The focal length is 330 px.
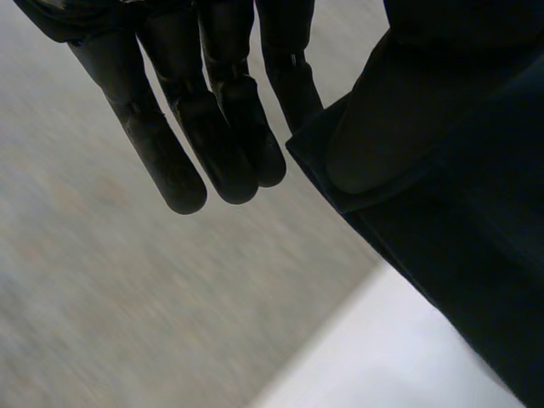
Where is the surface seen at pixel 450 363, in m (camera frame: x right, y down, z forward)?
(0.165, 0.146, 0.308)

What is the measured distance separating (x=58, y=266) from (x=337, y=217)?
45.0 centimetres

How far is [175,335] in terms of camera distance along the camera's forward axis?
0.520 m

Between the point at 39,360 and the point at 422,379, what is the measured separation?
1.687ft

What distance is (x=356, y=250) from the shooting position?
589 mm

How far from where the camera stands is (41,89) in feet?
1.688

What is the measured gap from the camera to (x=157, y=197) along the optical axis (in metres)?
0.532

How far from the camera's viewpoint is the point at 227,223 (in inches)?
21.64

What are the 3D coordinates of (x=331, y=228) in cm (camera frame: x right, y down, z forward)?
(10.3, 3.7, 58.4)

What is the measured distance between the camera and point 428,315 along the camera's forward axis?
1.269 ft

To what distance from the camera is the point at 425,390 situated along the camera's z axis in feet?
0.999

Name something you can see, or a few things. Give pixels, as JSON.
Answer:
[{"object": "shorts", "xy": [443, 222]}]

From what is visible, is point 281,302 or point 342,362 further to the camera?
point 281,302

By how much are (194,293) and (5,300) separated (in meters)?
0.268

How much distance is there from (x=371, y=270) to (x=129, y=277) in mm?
404

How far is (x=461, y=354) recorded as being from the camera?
0.308 m
